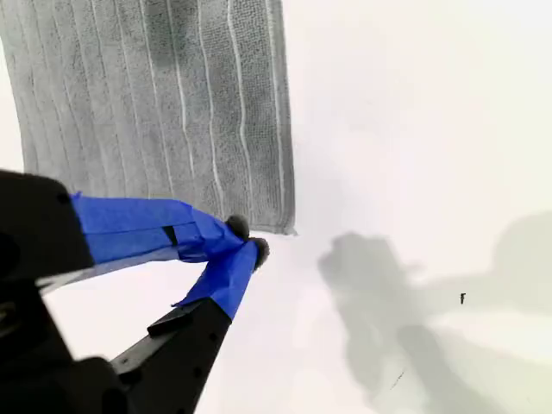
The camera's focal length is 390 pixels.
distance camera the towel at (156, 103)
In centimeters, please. It's 22.9 cm away.
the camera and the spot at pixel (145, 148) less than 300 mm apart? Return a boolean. True
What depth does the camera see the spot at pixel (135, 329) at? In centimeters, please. Somewhere near 29.7 cm.
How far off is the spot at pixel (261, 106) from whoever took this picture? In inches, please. 7.6 in or so.
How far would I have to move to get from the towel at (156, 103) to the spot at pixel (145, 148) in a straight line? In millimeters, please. Straight line: 30 mm.
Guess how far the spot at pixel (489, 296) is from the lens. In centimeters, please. 16.3 cm.
